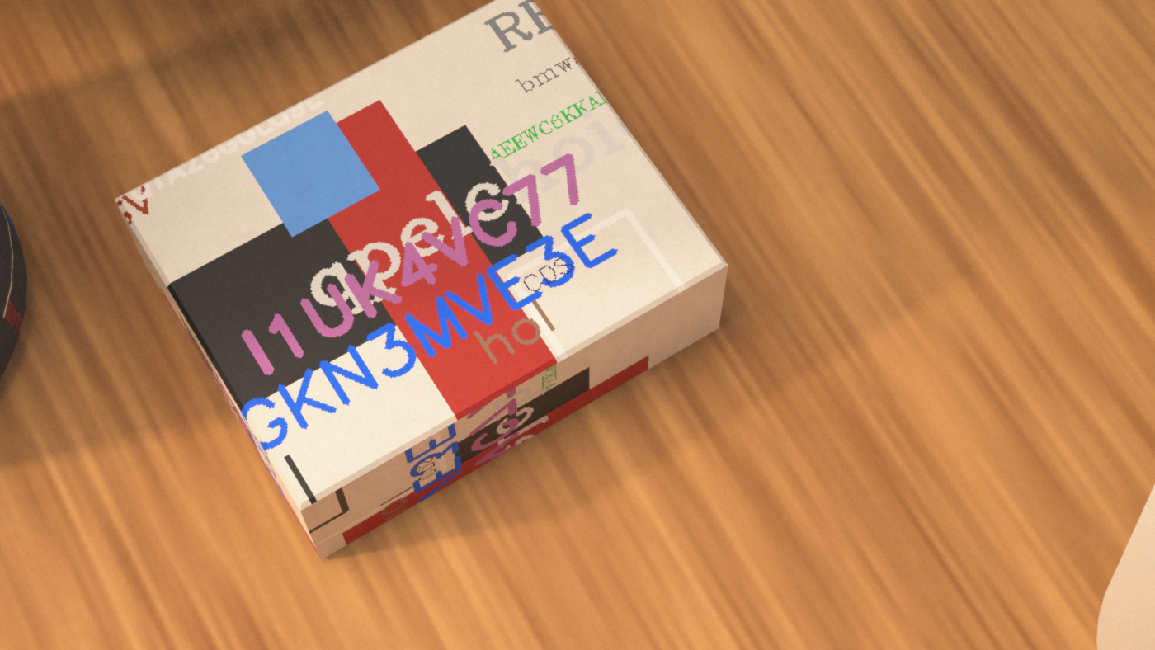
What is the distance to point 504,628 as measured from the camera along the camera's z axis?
333mm

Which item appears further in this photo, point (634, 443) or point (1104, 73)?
point (1104, 73)

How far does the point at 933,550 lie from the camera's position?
339 mm

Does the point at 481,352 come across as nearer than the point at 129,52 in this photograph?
Yes

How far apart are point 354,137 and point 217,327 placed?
0.043 metres

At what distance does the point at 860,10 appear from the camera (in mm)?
386

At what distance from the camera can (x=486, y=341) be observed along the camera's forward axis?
12.80 inches

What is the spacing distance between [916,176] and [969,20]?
0.125ft

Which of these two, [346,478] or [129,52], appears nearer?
[346,478]

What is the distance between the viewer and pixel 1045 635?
332 millimetres

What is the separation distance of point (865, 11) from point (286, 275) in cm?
13.3

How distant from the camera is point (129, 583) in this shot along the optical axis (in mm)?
337

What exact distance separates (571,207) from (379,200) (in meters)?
0.034

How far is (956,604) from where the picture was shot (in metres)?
0.334

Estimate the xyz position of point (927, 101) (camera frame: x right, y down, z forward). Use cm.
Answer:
(6.9, -4.4, 37.7)

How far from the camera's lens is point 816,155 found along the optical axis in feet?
1.220

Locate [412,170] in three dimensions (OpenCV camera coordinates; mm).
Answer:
(-29, -27, 339)

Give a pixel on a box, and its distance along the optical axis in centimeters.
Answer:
[425, 266], 33.1 centimeters
